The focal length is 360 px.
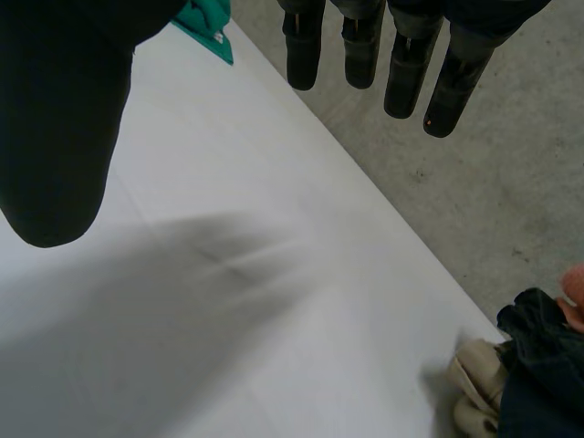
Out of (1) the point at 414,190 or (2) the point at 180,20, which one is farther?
(1) the point at 414,190

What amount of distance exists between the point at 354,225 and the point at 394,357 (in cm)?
18.0

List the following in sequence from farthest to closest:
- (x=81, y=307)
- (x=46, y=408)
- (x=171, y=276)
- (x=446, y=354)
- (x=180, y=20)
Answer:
(x=180, y=20) → (x=446, y=354) → (x=171, y=276) → (x=81, y=307) → (x=46, y=408)

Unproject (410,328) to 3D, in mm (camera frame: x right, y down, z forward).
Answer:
(122, 114, 360)

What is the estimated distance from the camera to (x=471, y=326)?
51.3cm

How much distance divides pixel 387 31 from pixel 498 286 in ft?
1.62

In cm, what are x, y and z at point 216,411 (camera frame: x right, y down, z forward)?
(-3.3, 9.0, 16.4)

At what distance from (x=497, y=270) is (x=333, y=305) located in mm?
448

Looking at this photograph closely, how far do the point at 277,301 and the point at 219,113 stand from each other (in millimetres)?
231

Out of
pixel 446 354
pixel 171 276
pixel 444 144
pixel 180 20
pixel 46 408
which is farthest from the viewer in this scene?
pixel 444 144

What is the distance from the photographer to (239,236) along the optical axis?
0.872 ft

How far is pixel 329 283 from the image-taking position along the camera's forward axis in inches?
12.22

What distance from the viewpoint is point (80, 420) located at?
0.13m

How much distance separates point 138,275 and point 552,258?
627 millimetres

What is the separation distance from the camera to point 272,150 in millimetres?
424

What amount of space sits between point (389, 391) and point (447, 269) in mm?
436

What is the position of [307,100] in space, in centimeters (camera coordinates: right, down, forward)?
(4.0, -24.0, 74.8)

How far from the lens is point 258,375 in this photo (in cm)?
19.4

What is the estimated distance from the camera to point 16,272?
145 millimetres

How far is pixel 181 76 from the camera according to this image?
1.270ft

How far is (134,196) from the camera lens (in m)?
0.22

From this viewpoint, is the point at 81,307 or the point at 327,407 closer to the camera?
the point at 81,307

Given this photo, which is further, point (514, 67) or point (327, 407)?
point (514, 67)
